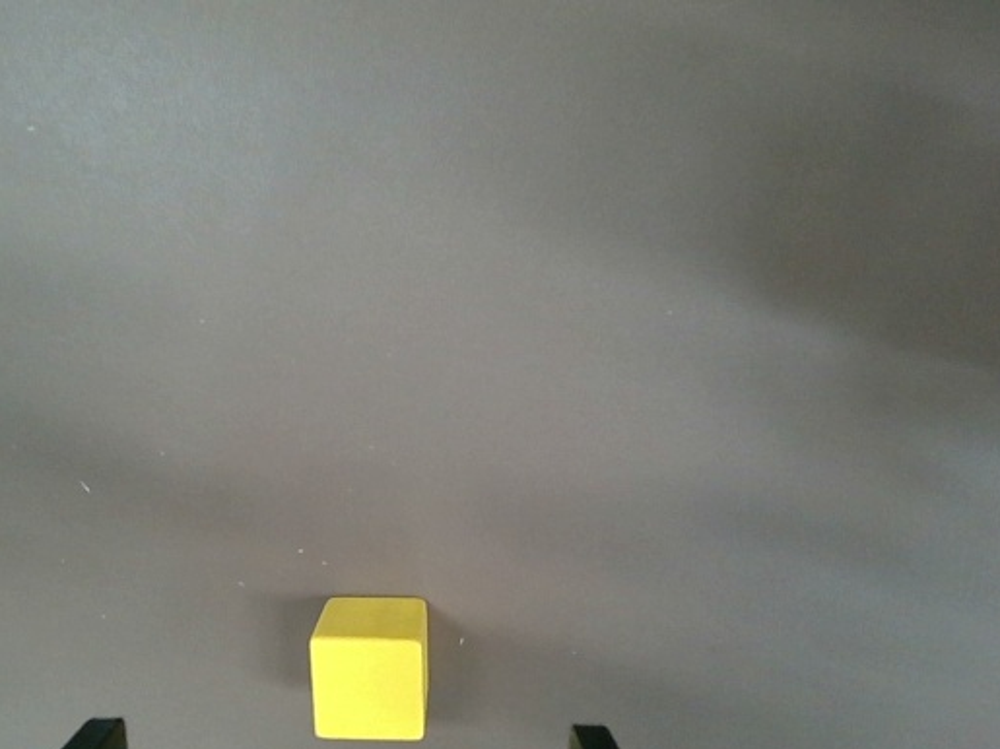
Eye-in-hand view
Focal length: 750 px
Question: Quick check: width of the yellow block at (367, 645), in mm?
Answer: Just about 50 mm.

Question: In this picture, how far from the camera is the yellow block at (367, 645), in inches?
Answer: I'd say 12.8 in.

